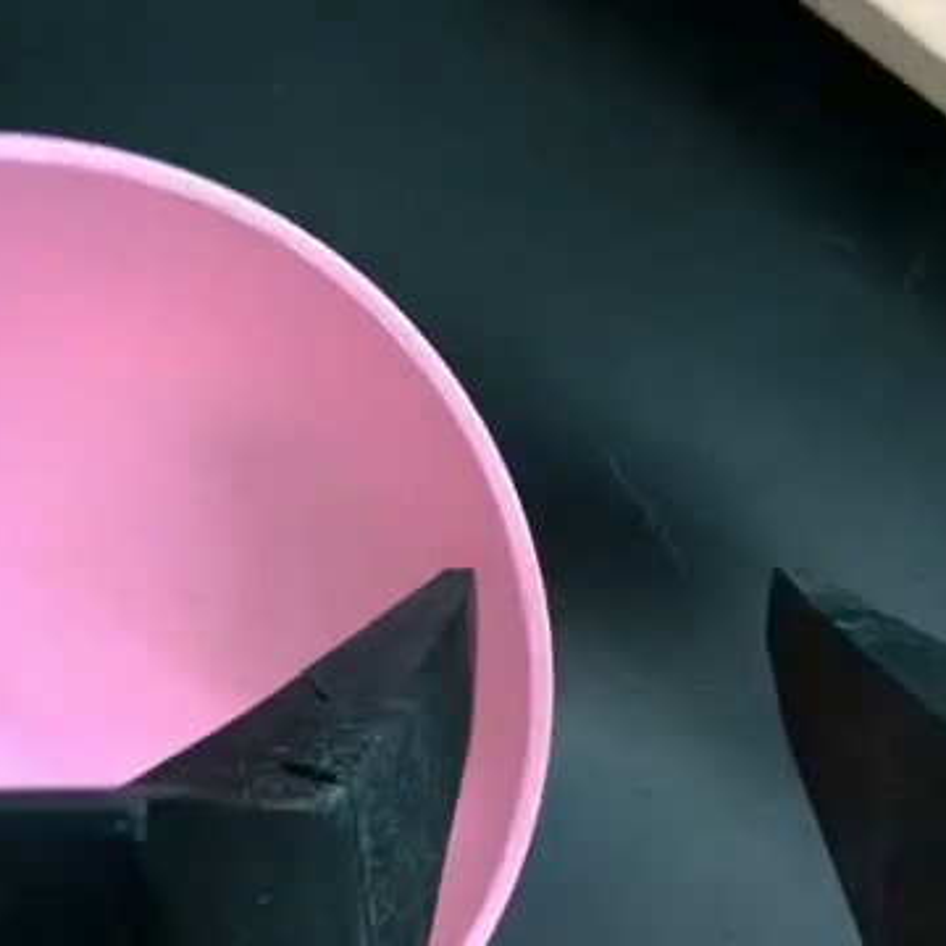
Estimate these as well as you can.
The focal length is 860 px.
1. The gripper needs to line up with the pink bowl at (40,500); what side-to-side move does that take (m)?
Close to 0.111m to the left.
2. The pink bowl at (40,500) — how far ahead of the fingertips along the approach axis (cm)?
The pink bowl at (40,500): 5.4cm.
